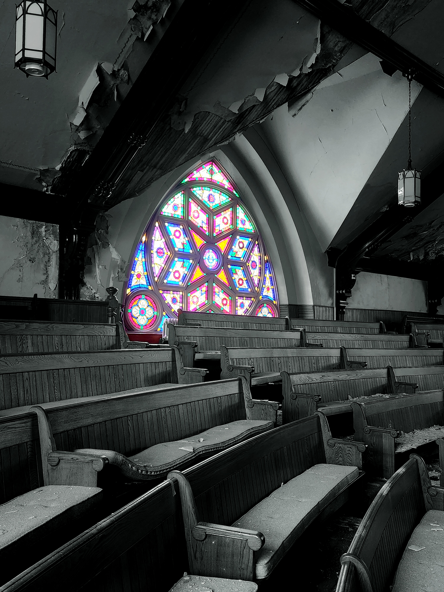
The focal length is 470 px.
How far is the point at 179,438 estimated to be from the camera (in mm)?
2203

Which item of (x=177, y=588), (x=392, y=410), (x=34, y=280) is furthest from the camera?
(x=34, y=280)

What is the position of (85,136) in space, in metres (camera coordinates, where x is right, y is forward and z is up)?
(-1.14, 3.89, 1.33)

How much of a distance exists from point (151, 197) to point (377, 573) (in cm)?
491

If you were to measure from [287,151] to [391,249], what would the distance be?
2.73 metres

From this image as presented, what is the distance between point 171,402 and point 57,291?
2.73m

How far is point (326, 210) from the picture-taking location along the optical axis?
23.3ft

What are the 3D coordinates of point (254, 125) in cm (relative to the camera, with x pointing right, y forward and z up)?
(46, 664, 243)

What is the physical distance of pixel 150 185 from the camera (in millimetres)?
5086

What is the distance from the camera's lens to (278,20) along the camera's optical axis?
12.7 feet

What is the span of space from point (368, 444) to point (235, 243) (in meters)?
4.86

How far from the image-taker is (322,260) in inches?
295

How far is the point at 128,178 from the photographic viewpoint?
4449 millimetres

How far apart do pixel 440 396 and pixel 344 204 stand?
4.02 m

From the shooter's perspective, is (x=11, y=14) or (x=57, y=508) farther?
(x=11, y=14)

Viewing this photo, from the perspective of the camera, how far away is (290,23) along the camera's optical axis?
393 centimetres

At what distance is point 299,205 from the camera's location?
736 cm

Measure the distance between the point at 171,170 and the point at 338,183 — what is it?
2.82 meters

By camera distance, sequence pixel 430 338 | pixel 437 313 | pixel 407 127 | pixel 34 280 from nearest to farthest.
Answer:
1. pixel 34 280
2. pixel 407 127
3. pixel 430 338
4. pixel 437 313

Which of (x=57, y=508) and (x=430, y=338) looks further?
(x=430, y=338)

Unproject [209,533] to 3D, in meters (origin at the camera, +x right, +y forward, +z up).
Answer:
(-0.03, 1.23, -0.62)

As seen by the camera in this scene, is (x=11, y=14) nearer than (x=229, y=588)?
No

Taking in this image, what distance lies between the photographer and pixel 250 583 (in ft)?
3.84
